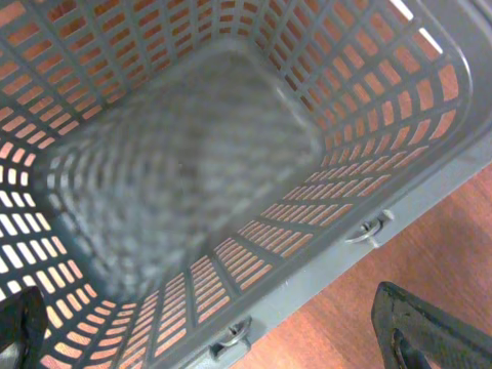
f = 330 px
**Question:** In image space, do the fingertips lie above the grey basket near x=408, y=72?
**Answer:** no

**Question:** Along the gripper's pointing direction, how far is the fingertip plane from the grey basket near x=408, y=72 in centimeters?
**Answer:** 22.6

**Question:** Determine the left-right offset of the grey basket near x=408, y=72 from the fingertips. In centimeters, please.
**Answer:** right by 16.8

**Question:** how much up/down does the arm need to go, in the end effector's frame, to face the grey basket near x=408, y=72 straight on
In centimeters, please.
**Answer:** up by 3.5

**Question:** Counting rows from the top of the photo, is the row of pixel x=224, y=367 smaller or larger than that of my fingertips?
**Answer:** larger

